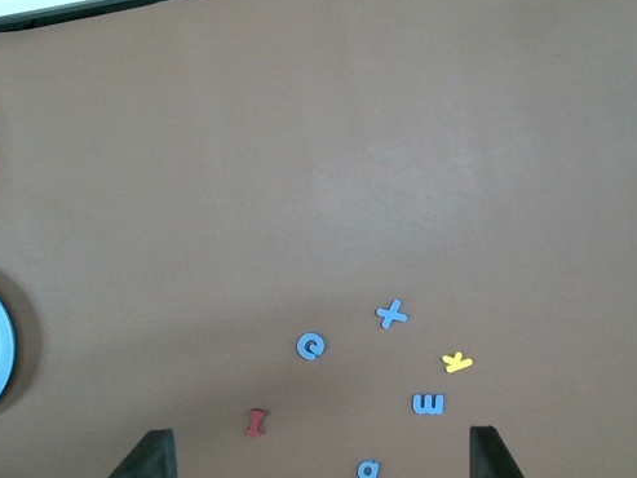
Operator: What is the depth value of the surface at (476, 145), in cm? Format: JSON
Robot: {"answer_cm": 60.3}
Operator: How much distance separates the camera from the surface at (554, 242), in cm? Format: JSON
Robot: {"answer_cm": 59.9}
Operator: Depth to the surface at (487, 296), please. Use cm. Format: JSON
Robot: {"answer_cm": 60.1}
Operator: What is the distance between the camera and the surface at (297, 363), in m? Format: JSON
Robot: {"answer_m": 0.608}
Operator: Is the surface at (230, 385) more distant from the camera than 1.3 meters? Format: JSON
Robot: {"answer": false}
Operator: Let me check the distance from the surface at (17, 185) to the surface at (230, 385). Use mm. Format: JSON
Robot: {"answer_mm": 349}
